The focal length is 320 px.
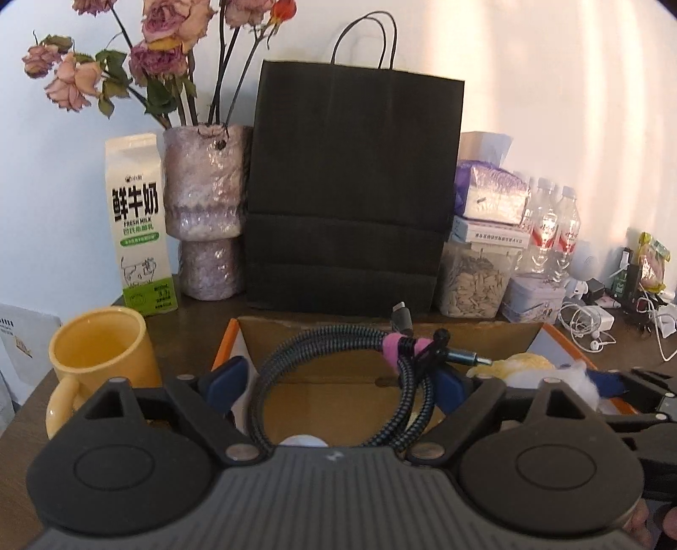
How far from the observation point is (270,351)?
28.0 centimetres

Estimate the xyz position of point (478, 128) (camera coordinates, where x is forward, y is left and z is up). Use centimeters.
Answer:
(44.3, -23.7, 25.6)

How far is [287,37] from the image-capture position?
37.5 centimetres

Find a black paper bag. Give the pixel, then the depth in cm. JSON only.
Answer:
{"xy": [350, 190], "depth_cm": 37.5}

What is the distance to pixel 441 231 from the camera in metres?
0.39

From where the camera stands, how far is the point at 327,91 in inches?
12.99

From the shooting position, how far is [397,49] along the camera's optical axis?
39.0 cm

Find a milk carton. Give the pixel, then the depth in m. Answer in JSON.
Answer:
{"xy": [140, 228], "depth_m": 0.328}

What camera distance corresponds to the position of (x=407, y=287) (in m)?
0.42

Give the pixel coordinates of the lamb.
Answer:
(528, 368)

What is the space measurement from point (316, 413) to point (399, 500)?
23.5 cm

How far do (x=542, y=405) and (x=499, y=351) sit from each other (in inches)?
10.71

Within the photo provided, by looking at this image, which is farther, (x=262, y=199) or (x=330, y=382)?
(x=262, y=199)

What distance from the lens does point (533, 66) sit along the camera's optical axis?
387mm

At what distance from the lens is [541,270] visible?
19.55 inches

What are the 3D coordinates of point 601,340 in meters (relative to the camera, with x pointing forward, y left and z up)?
(0.395, -0.457, -0.101)

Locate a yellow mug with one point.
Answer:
[101,360]

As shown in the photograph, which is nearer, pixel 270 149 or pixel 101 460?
pixel 101 460

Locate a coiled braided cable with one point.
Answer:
[338,363]

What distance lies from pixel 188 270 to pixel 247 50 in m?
0.35

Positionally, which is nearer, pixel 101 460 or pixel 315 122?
pixel 101 460

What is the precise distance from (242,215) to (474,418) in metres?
0.39
